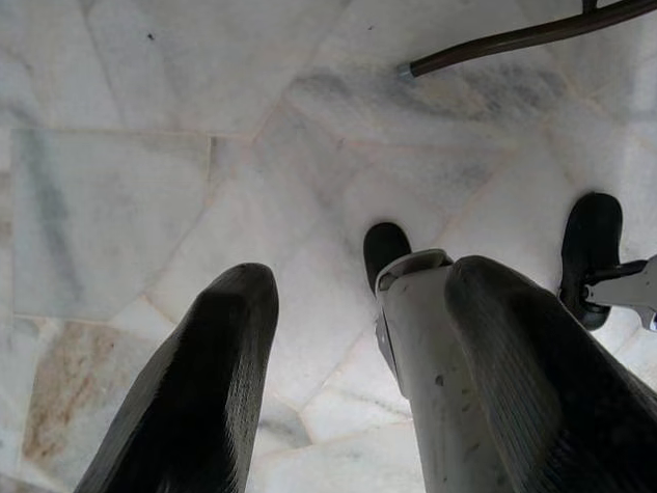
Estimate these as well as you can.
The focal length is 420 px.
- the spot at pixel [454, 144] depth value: 63.2 cm
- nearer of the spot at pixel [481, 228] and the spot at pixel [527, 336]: The spot at pixel [527, 336]
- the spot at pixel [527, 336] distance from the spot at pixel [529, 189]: 62.9 cm
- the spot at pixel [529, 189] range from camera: 62.7 cm
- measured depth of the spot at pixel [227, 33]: 65.3 cm
